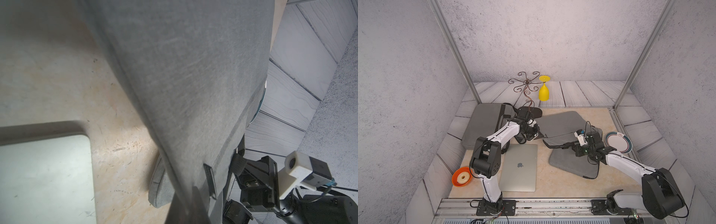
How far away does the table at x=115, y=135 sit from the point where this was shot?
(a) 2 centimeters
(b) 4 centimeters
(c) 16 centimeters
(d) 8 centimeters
c
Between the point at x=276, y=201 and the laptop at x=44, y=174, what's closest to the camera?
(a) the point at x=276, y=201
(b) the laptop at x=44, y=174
b
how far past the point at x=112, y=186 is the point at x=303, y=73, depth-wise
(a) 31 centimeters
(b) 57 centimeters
a
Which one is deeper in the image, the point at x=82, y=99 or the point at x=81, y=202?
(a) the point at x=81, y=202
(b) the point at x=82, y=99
a
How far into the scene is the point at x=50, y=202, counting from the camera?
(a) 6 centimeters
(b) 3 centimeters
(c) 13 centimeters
c
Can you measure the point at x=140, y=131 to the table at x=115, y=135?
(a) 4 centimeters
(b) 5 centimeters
a
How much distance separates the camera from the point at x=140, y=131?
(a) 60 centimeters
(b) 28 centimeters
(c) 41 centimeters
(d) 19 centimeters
d
